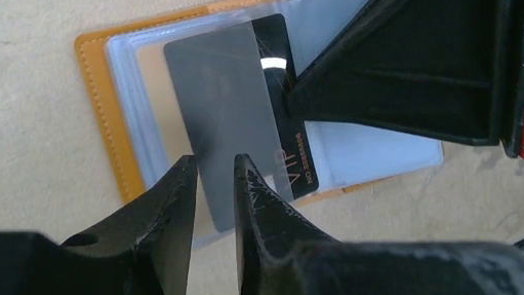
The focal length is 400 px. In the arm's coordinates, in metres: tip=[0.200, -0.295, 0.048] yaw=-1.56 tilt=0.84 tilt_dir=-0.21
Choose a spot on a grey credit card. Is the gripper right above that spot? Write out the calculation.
Grey credit card: pixel (216, 73)
Going straight down, the gripper lands at: (201, 152)
Gap right in the image ≈ 0.006 m
Gap up in the image ≈ 0.035 m
Image right, in the arm's axes = (cos(yaw), sin(yaw)) = (cos(-1.56), sin(-1.56)) = (0.011, -1.000)
Image up, in the arm's axes = (-sin(yaw), cos(yaw)) = (1.000, 0.011)
Move = gap right * image right + gap up * image up = 0.006 * (0.011, -1.000) + 0.035 * (1.000, 0.011) = (0.035, -0.006) m
Goal = tip + move = (0.200, -0.295) + (0.035, -0.006) = (0.235, -0.301) m
Length of the move = sqrt(0.035^2 + (-0.006)^2) = 0.036 m
Lined up (within 0.02 m)? 0.036 >= 0.02, so no
